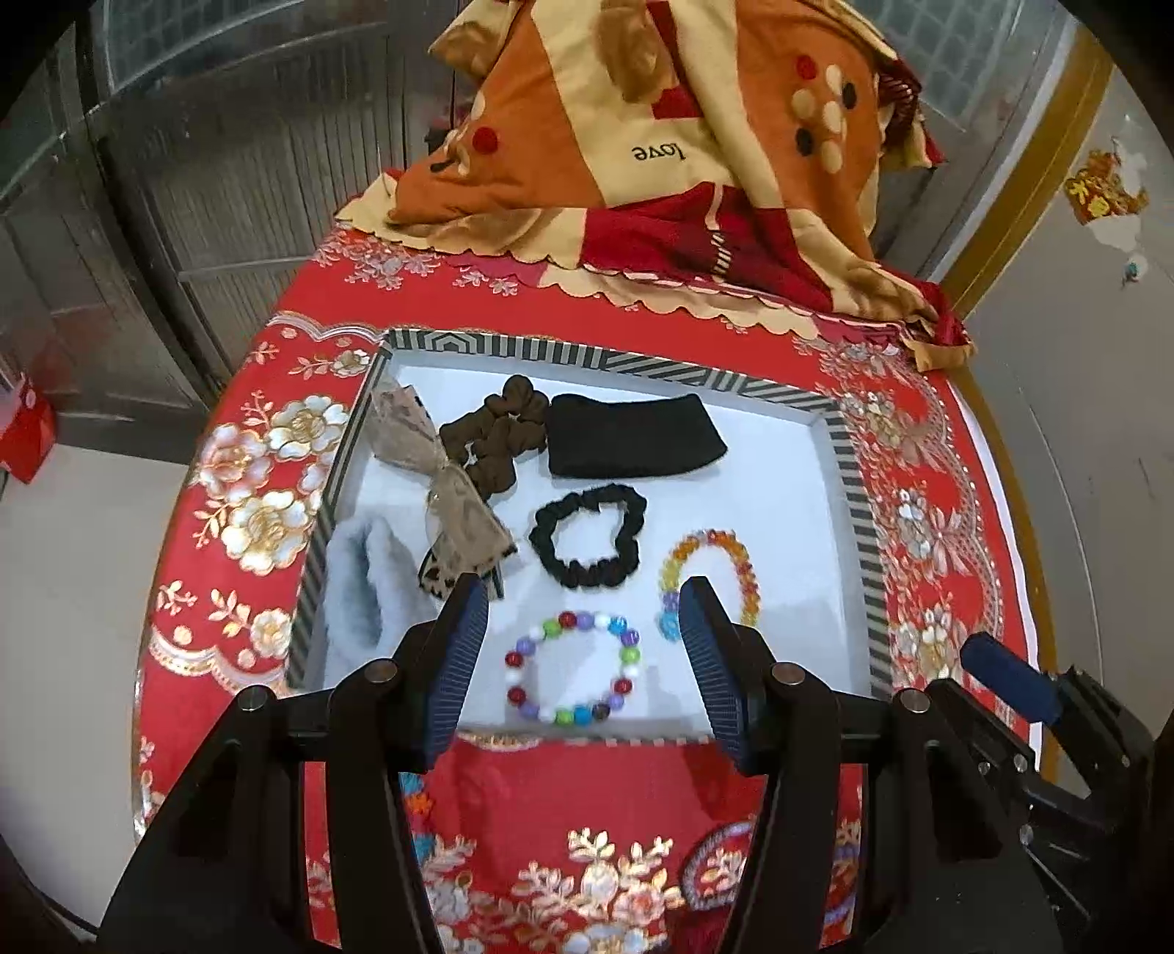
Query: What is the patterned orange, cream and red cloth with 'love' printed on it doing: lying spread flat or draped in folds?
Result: Draped in folds
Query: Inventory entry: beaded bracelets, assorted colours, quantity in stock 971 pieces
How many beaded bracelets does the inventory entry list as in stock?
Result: The entry lists 971 pieces in stock.
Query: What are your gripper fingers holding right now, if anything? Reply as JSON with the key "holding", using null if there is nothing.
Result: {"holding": null}
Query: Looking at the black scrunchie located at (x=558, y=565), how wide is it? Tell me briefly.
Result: For the black scrunchie located at (x=558, y=565), the width is 0.062 meters.
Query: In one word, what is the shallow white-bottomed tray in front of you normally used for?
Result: Holding
